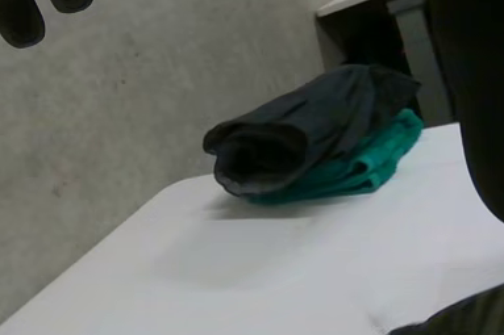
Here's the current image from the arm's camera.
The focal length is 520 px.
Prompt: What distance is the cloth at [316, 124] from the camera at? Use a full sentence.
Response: Seen from the camera, the cloth at [316, 124] lies at a depth of 21.8 in.

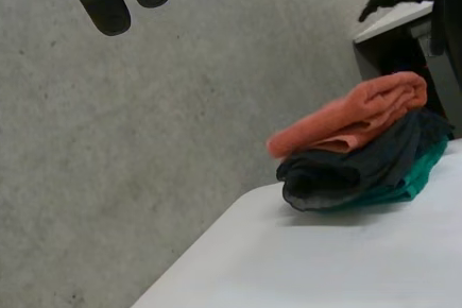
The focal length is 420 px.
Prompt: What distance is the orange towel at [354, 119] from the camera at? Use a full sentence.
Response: Seen from the camera, the orange towel at [354, 119] lies at a depth of 22.5 in.

